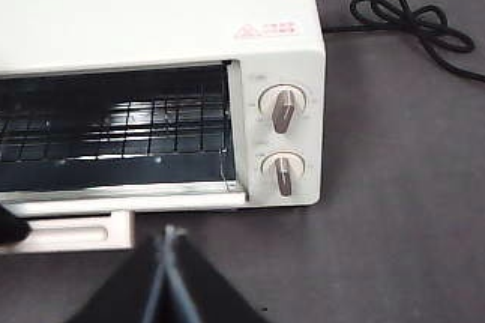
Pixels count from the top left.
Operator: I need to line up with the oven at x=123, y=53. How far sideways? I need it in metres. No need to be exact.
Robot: left by 0.03 meters
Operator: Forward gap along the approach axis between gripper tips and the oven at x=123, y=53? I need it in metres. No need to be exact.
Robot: 0.38 meters
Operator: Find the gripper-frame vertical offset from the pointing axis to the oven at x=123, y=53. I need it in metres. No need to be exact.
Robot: down by 0.07 meters
